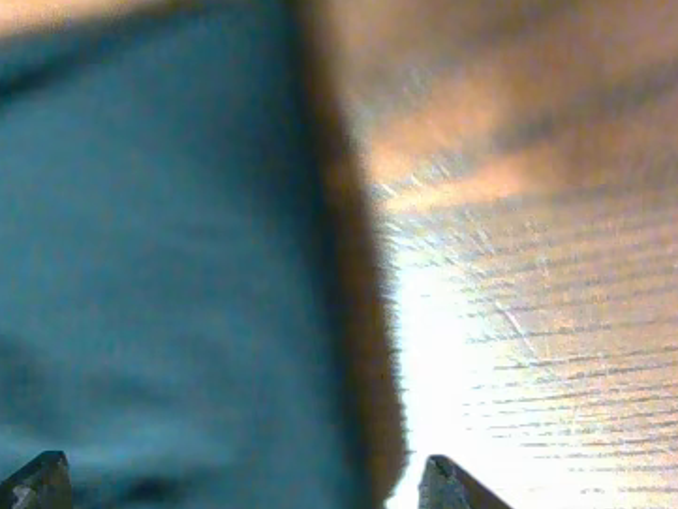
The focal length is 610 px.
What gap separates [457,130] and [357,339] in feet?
0.199

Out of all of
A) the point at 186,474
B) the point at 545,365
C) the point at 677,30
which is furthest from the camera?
the point at 186,474

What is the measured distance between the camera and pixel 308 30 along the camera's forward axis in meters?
0.156

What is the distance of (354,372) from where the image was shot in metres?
0.175

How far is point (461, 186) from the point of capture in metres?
0.158

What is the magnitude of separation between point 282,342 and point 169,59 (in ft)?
0.279

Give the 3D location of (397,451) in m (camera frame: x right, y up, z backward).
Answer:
(0.016, -0.057, -0.178)

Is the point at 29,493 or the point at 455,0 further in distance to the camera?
the point at 455,0

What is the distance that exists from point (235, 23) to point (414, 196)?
0.064m

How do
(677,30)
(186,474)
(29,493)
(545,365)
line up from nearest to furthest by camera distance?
1. (29,493)
2. (677,30)
3. (545,365)
4. (186,474)

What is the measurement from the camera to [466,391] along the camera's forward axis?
0.169 meters

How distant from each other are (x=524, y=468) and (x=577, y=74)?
0.101 m

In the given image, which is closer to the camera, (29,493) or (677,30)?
(29,493)

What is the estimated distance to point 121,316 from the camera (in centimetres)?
18.4

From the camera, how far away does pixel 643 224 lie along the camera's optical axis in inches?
6.00

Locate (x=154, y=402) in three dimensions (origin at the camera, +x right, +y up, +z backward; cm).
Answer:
(-5.9, -4.7, -18.6)

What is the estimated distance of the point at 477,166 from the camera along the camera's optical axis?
15.6 cm

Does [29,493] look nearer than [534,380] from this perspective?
Yes

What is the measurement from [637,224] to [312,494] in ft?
0.376

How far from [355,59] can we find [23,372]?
147mm

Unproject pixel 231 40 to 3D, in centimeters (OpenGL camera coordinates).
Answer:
(-2.8, 5.6, -15.9)

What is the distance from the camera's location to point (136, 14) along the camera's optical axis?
0.163 metres

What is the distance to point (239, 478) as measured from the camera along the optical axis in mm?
186
